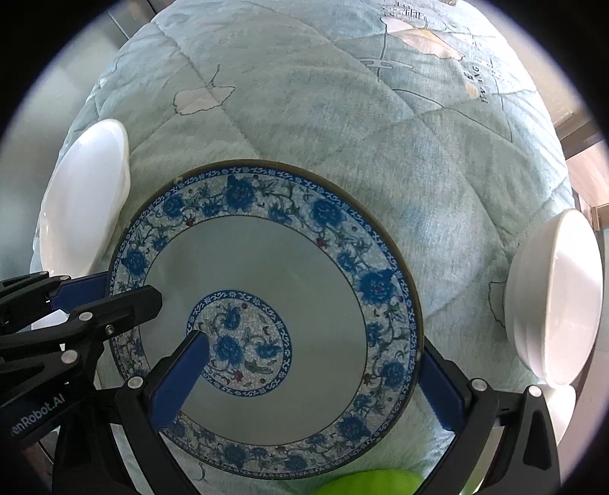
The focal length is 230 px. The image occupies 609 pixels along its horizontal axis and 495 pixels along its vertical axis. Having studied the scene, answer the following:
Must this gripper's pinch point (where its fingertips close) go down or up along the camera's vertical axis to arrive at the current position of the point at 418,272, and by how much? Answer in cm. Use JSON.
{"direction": "up", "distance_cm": 3.1}

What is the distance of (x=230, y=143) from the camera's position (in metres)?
0.13

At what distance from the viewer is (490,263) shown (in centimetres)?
11.9

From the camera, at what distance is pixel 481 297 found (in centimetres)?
11.8

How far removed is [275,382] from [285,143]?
0.450 ft

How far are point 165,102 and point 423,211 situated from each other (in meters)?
0.21

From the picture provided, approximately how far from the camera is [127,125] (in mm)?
134

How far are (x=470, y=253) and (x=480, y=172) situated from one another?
6.0 cm

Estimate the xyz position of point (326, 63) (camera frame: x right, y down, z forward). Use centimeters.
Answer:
(1.5, -15.3, 12.9)

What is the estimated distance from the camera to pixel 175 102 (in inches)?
5.22

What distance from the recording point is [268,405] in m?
0.11

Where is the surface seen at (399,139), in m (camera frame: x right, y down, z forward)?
(0.059, -0.078, 0.125)

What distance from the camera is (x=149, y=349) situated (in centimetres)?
11.7

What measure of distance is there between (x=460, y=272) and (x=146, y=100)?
0.927ft

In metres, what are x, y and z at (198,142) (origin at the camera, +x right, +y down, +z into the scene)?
(-0.073, -0.081, 0.130)

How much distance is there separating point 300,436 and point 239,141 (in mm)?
183

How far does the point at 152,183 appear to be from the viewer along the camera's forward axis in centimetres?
13.0

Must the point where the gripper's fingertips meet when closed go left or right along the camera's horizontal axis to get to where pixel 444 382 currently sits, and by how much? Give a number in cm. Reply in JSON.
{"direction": "right", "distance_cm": 5.2}

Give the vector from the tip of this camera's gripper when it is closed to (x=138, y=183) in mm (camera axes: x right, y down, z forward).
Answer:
(-123, -94, 2)

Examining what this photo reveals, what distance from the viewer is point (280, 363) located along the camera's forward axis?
116 millimetres

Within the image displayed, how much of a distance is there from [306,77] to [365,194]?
0.330 feet

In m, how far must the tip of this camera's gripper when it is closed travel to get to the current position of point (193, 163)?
0.12
